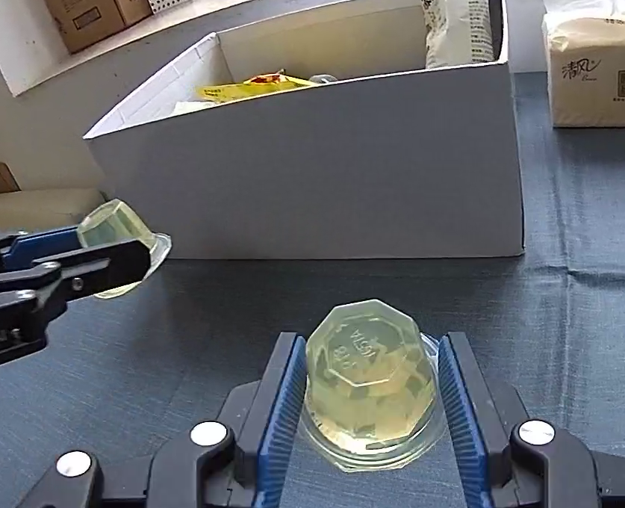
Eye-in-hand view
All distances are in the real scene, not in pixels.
The point at 490,28 and the point at 435,42 sit about 1.7 inches from each other.
Depth comparison of the point at 194,406 and the point at 381,30: the farther is the point at 381,30.
As the crow flies, the point at 194,406 to the point at 124,33 is 30.3 inches.
The z-distance from the camera to the point at 435,42 is 12.0 inches.
The point at 124,33 sits 29.7 inches from the camera.
